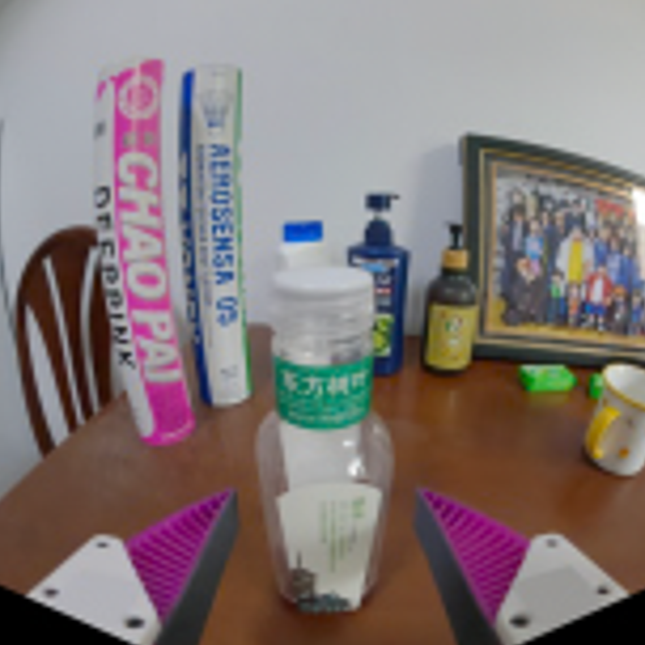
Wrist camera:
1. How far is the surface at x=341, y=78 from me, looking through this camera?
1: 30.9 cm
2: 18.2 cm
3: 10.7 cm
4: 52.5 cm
4: 52.5 cm
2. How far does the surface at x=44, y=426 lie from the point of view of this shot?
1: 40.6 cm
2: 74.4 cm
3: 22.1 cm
2: 74.4 cm
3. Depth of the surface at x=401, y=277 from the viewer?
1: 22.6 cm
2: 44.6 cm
2: 44.6 cm
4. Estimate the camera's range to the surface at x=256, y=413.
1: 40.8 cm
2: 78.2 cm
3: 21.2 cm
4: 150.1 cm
1: 40.8 cm
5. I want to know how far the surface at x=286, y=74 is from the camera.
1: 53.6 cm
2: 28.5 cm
1: 53.6 cm
